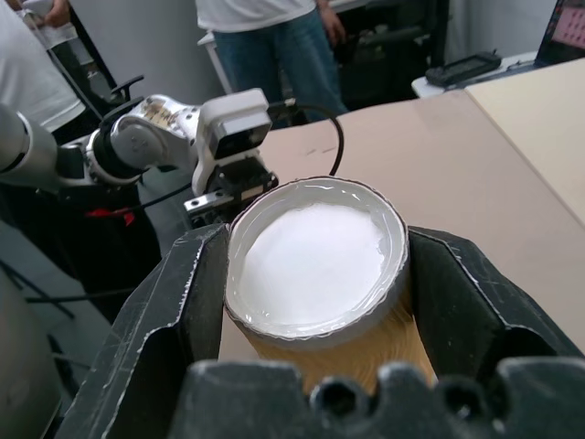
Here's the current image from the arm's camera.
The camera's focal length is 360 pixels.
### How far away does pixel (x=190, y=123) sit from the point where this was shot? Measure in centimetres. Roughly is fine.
33

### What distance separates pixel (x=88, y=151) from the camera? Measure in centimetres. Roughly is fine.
37

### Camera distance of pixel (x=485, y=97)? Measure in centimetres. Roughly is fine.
58

